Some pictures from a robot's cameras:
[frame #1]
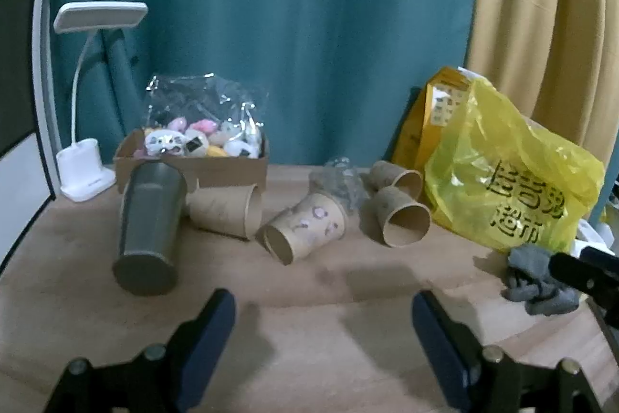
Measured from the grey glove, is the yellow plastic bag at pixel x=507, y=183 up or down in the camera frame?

up

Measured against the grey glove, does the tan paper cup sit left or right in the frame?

left

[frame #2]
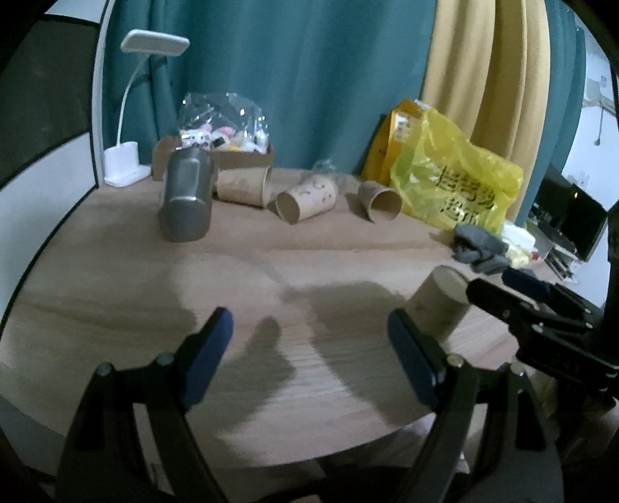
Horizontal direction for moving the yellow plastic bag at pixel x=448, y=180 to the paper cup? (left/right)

left

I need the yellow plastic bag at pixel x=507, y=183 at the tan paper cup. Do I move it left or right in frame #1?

left

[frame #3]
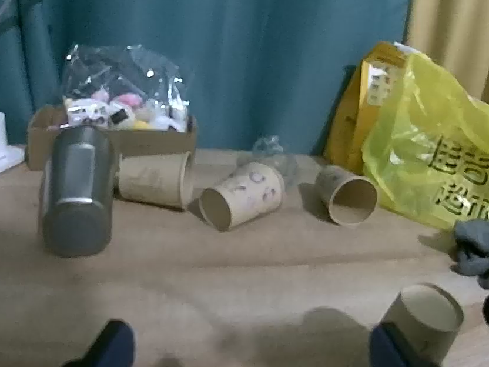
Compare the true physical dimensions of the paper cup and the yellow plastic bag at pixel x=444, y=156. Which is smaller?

the paper cup

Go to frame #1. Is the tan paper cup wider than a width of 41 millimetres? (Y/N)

Y

